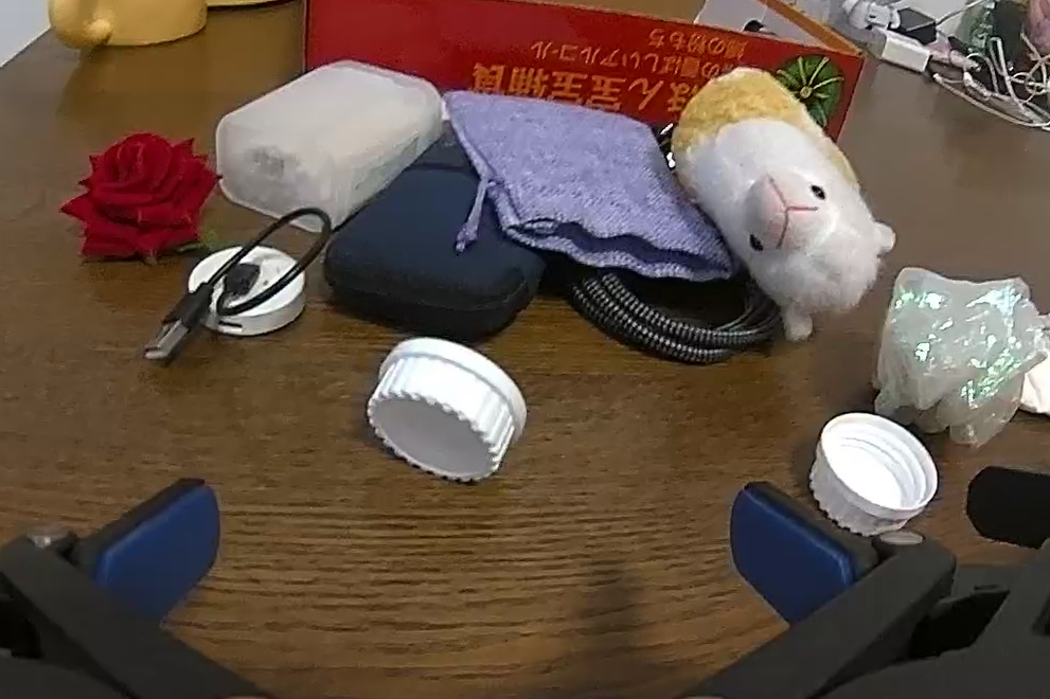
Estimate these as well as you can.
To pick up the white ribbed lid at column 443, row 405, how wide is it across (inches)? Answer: approximately 1.5 inches
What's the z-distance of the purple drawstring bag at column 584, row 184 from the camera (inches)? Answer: approximately 11.1 inches
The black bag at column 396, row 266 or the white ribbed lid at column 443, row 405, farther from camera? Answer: the black bag
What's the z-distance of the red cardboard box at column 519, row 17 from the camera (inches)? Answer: approximately 15.0 inches
